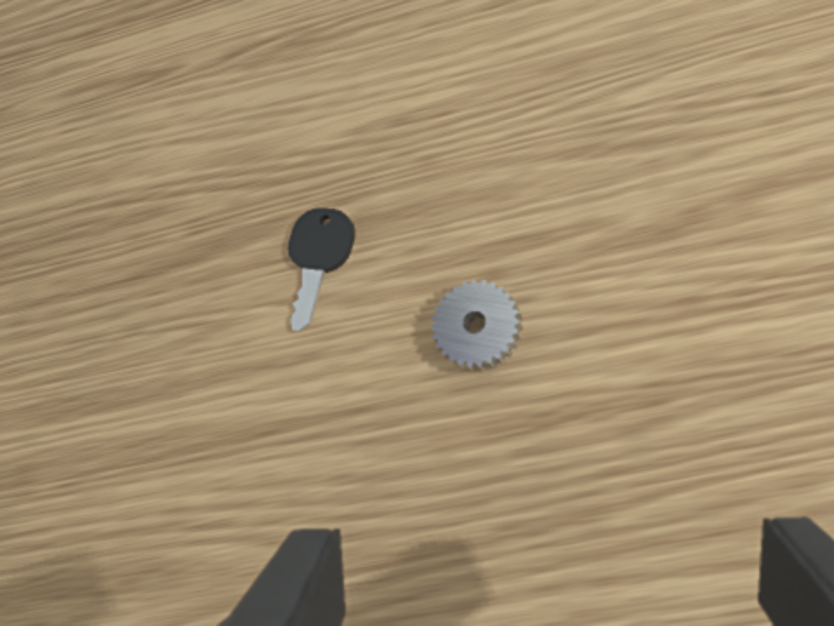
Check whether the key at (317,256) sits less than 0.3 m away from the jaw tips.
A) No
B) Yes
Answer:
B)
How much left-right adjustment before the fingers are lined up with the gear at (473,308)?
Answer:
Left by 0.016 m.
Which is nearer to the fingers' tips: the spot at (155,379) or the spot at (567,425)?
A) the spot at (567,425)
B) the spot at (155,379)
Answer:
A)
